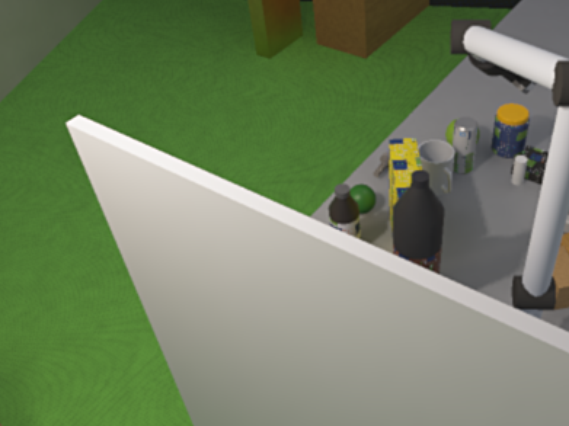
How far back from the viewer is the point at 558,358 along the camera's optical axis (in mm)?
527

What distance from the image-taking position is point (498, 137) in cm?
146.7

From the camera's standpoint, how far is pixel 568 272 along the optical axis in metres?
1.14

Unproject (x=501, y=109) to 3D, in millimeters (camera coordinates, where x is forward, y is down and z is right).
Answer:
(1451, -244, 511)

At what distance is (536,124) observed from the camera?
1578 millimetres

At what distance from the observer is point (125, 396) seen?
7.426ft

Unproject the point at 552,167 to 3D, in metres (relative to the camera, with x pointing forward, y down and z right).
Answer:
(0.816, -0.060, 0.357)

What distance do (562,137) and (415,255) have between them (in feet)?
1.23

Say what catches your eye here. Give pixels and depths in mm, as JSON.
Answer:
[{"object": "bottle", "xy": [419, 224], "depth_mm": 1039}, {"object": "mug", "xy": [438, 170], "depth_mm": 1378}, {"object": "can", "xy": [464, 144], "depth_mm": 1406}, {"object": "jar", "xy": [510, 130], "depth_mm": 1431}]

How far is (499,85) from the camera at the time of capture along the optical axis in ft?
5.65

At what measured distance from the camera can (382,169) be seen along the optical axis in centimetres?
148.1

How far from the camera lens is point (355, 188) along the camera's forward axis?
1381 millimetres
